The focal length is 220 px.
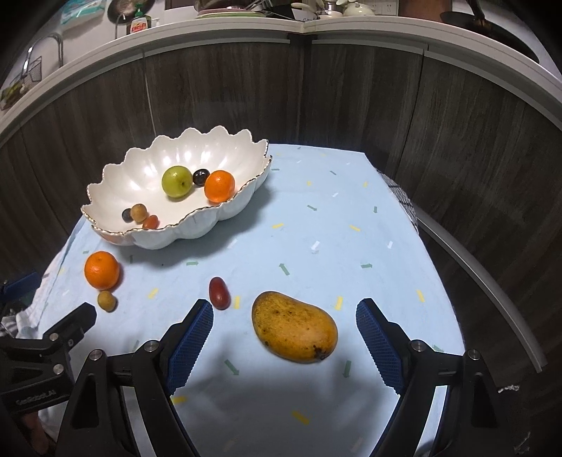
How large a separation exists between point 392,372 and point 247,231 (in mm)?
225

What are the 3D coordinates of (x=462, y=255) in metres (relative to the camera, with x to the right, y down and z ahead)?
(0.354, 0.027, 0.323)

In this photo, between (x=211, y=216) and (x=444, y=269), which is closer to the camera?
(x=211, y=216)

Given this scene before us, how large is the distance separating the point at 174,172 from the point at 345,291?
0.271 m

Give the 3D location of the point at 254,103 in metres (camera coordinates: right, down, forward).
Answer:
(-0.086, -0.395, 0.523)

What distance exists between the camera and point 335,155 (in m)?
0.416

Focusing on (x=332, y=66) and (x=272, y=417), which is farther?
(x=332, y=66)

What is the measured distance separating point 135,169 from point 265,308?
342 millimetres

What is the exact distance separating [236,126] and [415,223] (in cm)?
52.2

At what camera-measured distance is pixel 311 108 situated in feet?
1.833

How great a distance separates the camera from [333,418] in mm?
122

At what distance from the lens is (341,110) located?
1.526 ft

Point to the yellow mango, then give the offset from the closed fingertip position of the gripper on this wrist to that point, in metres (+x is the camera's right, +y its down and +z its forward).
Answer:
[294,326], offset (0.006, 0.024, 0.019)

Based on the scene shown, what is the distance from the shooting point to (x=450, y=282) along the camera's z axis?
0.364 m

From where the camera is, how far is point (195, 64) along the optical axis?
365 mm

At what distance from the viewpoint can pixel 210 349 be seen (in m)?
0.162

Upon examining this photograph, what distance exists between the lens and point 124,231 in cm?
23.5

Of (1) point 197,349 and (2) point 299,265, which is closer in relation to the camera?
(1) point 197,349
